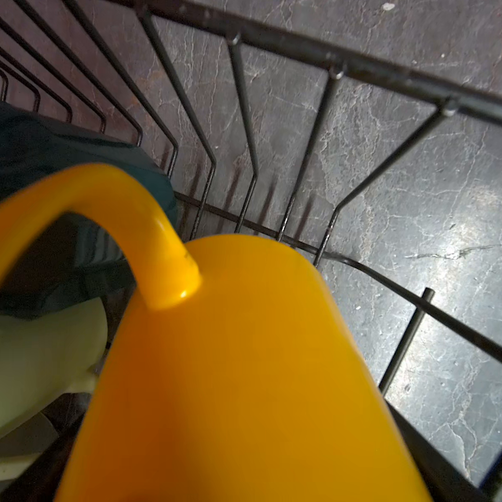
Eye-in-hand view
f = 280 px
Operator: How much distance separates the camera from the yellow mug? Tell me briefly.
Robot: 53 mm from the camera.
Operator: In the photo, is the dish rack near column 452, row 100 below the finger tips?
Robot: No.
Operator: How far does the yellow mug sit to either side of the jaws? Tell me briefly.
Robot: Roughly 12 mm to the right for the yellow mug.
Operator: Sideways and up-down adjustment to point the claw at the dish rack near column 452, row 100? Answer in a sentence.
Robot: I'd say 46 mm to the right and 87 mm up.
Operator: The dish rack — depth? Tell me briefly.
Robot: 59 mm, roughly.
